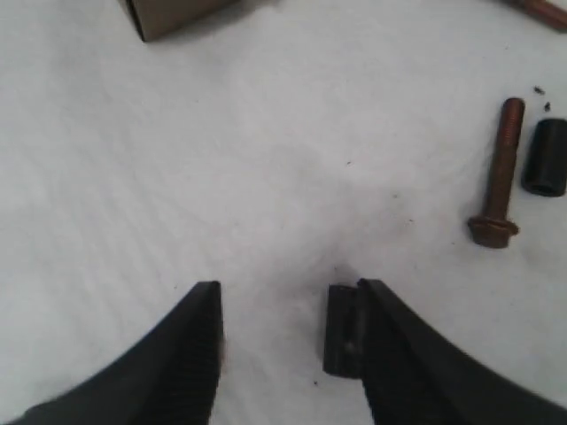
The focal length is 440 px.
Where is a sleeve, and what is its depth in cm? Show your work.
Position in the image: (341, 326)
Edge pixels: (341, 285), (341, 376)
Span in pixels = 376 - 285 = 91 px
Actual span: about 3.5 cm
Distance from the camera = focal length * actual span / span in pixels = 440 * 3.5 / 91 = 16.9 cm
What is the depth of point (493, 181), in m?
0.21
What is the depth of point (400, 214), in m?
0.21
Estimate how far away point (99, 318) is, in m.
0.18
